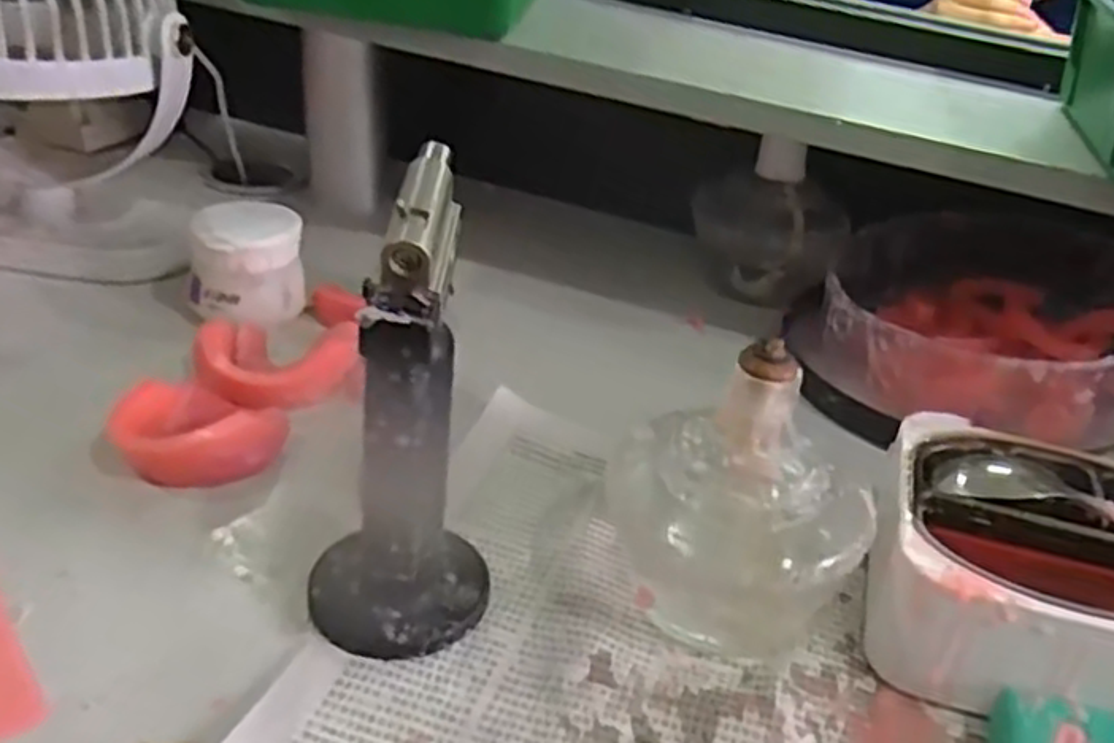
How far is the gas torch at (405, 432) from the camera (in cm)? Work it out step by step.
Endpoints: (425, 142), (422, 654)
Physical span ~ 16.1 cm
Span in pixels = sqrt((425 - 422)**2 + (654 - 142)**2) = 512 px
Focal length ~ 980 px
Distance = focal length * physical span / span in pixels = 980 * 16.1 / 512 = 30.8 cm
